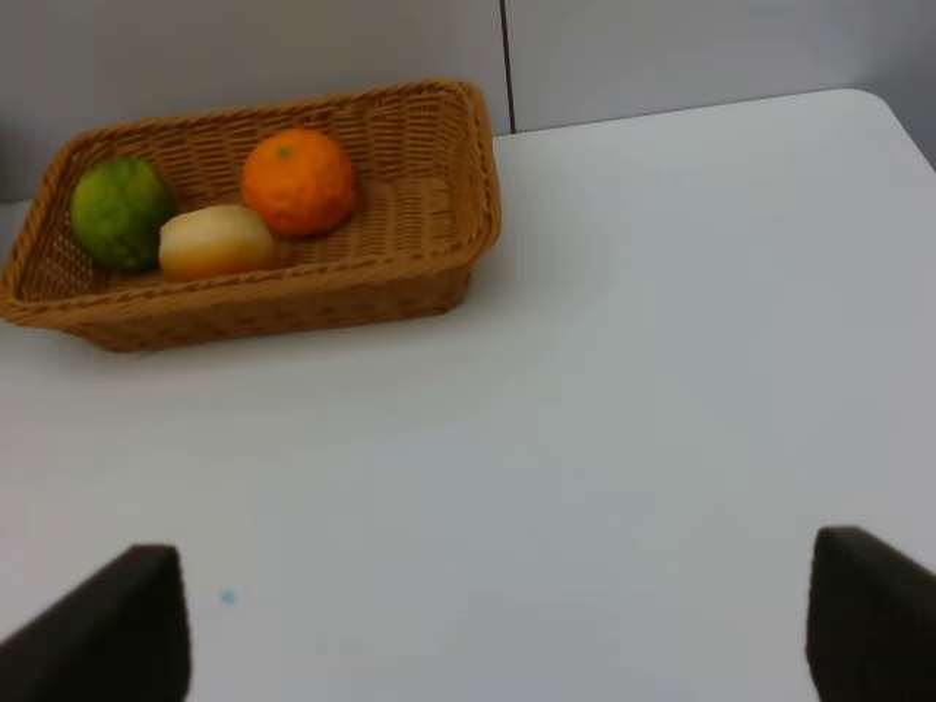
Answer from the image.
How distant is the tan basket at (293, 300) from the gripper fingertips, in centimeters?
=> Around 40.8 cm
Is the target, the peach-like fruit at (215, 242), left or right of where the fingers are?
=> Left
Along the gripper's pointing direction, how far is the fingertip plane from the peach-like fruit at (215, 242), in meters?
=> Around 0.393 m
